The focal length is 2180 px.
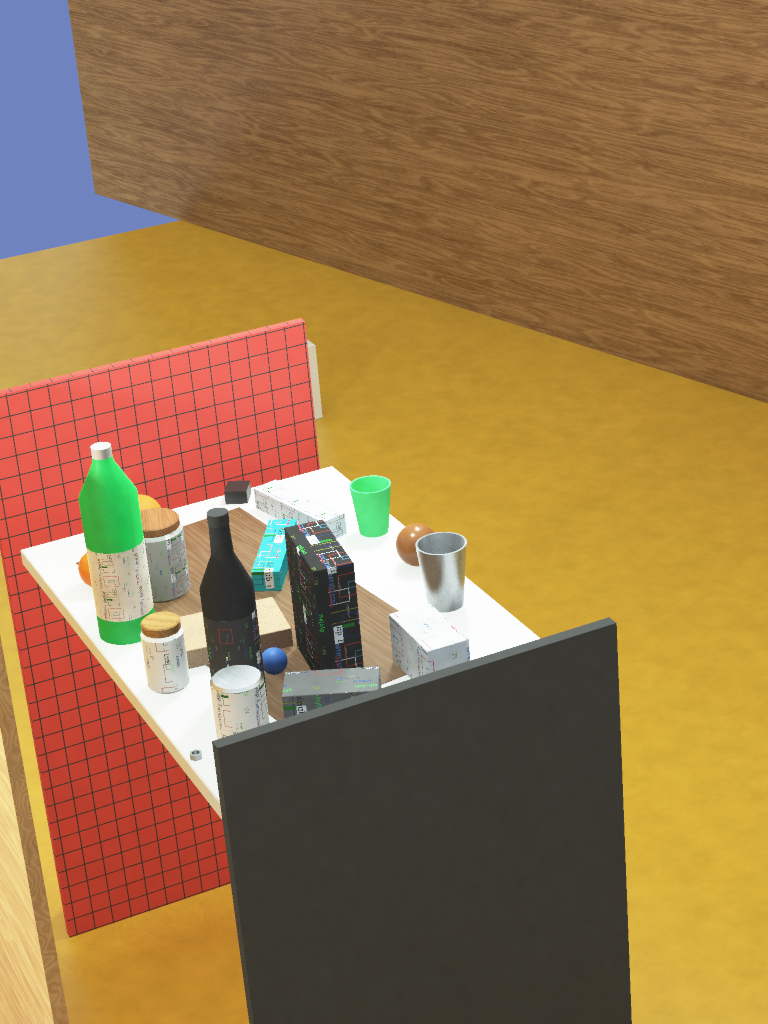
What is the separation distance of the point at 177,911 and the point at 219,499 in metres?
0.864

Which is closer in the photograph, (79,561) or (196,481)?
(79,561)

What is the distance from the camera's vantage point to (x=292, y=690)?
2990 mm

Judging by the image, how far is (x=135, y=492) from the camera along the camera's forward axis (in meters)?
3.233

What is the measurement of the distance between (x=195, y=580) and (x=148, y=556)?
12.7cm

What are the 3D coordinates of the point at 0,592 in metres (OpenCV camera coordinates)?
(-0.947, 0.199, 5.377)

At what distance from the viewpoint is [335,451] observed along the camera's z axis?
19.653 feet

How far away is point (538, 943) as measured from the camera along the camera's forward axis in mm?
3158

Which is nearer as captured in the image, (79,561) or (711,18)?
(79,561)

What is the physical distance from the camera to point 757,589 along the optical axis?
508.0 cm

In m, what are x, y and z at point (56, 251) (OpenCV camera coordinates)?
(-1.170, -0.930, 7.777)

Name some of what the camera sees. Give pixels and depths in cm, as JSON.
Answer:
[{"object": "cup", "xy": [443, 569], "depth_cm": 327.4}, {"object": "box", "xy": [297, 506], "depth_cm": 360.8}]

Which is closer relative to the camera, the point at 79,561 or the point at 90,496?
the point at 90,496

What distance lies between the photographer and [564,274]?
6.506 metres

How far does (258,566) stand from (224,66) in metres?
4.354

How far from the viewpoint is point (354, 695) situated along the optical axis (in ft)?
9.759

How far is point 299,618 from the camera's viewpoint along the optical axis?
10.472 ft

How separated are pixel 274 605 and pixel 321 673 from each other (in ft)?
1.012
